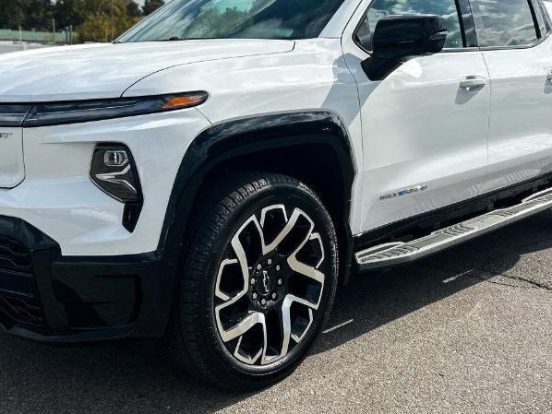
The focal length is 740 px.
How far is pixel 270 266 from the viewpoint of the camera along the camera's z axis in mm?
3067

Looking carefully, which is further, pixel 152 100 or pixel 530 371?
pixel 530 371

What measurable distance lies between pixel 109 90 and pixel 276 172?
843mm

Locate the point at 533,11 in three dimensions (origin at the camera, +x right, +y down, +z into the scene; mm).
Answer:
(1750, -1333, 4928)

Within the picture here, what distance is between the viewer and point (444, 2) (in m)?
4.08

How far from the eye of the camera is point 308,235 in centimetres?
315

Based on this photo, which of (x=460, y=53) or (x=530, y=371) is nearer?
(x=530, y=371)

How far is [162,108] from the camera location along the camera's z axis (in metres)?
2.64

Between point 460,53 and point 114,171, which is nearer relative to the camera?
point 114,171

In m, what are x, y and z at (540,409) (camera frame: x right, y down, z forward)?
(1.07, 0.82, 2.97)

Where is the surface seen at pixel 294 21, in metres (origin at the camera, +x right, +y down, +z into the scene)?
(0.09, -0.90, 3.53)

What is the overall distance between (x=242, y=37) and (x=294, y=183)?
902 mm

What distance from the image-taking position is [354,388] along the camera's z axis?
3165 mm

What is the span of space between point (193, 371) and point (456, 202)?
1.90 meters

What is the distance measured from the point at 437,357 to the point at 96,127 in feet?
6.30

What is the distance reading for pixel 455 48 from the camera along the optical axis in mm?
4022

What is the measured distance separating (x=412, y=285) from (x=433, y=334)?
787 millimetres

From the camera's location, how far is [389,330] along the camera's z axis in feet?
12.4

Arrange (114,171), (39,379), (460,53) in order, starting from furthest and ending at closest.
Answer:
(460,53) > (39,379) > (114,171)

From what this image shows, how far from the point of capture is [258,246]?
9.84ft

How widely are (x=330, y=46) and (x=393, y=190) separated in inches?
30.5

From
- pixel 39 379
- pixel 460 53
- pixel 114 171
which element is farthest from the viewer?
pixel 460 53

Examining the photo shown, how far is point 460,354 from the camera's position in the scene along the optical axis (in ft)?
11.5
